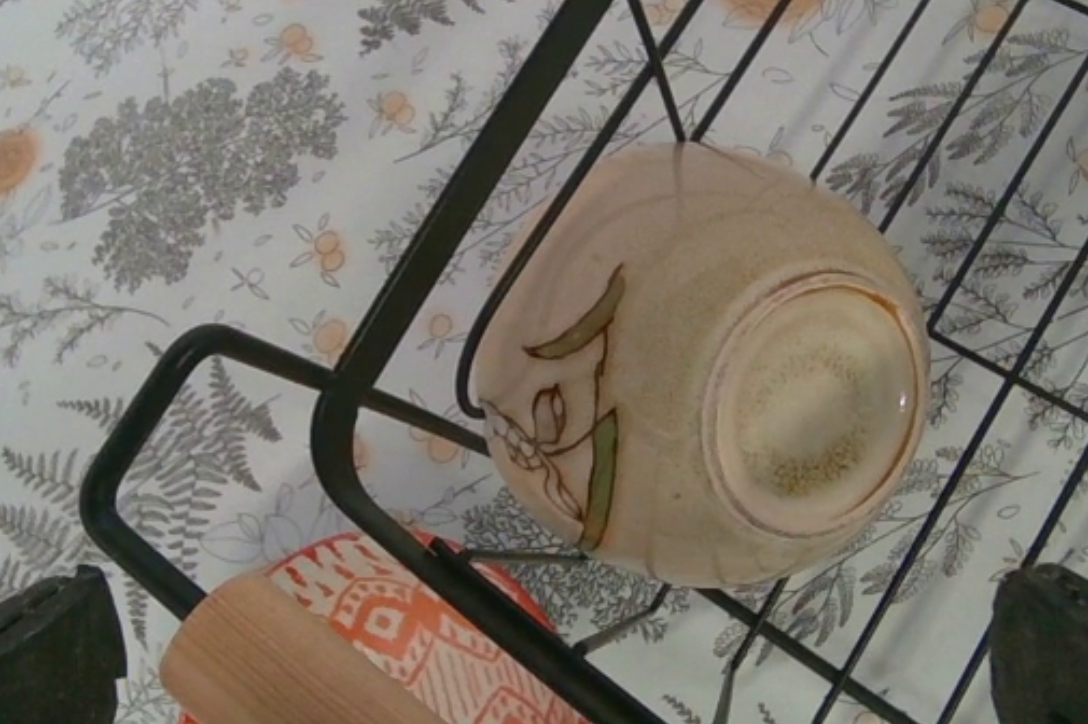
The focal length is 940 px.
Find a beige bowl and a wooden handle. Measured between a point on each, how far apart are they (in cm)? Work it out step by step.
Beige bowl: pixel (701, 367), depth: about 19.0 cm
Wooden handle: pixel (322, 722), depth: about 10.3 cm
Difference across the image: about 6.6 cm
Depth difference = 19.0 - 10.3 = 8.7 cm
Distance = sqrt(difference across the image^2 + depth difference^2) = sqrt(6.6^2 + 8.7^2) = 10.9 cm
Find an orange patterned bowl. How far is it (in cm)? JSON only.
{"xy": [341, 576], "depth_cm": 27.9}
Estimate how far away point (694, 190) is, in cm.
20.9
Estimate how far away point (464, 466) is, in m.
0.32
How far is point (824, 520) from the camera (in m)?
0.20
